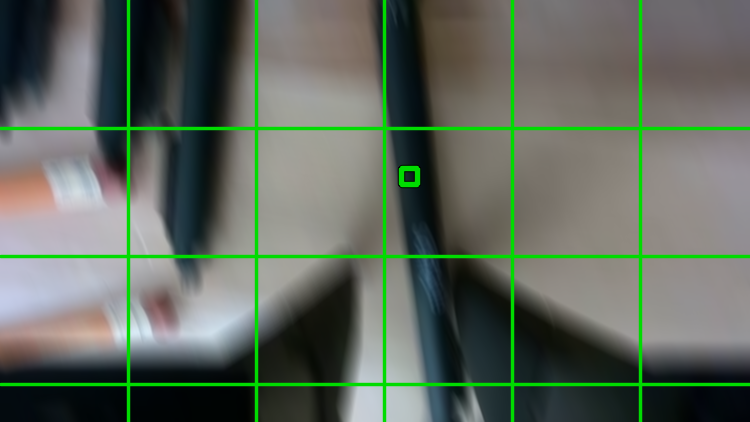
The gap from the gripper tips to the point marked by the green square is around 31 millimeters.
